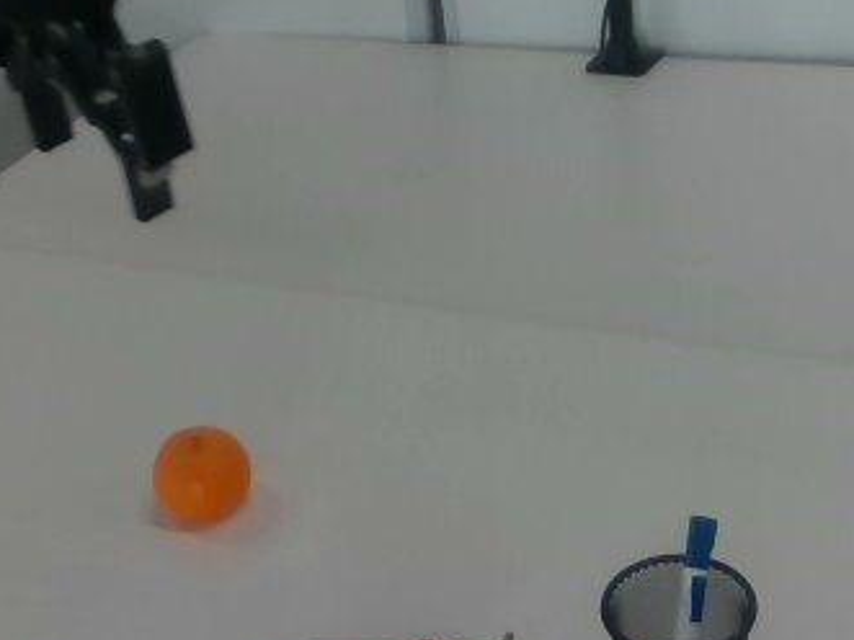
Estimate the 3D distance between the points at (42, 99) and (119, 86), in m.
0.124
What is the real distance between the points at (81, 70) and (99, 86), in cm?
1.2
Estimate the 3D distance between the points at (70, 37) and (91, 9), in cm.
2.1
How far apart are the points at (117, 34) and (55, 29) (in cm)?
3.2
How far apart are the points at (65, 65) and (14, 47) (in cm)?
4.7
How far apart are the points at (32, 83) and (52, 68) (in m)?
0.076
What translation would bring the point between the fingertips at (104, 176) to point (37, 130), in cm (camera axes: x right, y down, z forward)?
-3.8, -2.6, 1.0
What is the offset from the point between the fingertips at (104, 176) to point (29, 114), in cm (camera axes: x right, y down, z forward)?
-4.0, -3.3, 0.2
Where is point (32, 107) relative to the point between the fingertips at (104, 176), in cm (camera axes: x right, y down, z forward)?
-3.8, -3.7, 0.0
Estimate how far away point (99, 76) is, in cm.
75.0
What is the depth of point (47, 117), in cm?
84.3
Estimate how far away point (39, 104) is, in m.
0.835
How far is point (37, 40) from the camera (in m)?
0.770
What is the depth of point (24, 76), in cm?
80.5
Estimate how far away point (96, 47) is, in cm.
73.8
